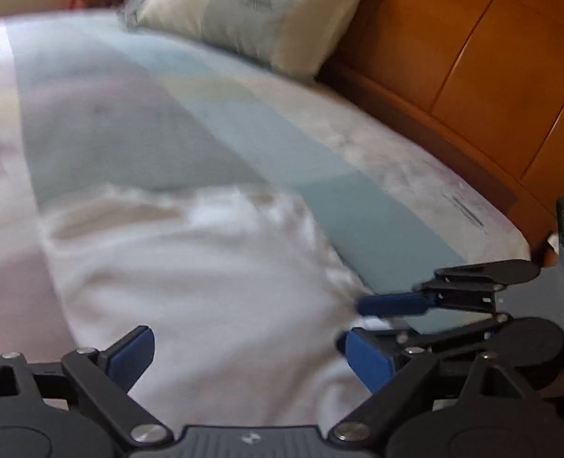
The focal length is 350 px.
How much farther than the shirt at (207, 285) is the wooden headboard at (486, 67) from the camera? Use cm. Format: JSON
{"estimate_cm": 37.8}
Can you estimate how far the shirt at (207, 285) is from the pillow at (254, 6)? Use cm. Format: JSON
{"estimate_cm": 78.6}
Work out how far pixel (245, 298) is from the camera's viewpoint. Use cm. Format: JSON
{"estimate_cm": 22.8}
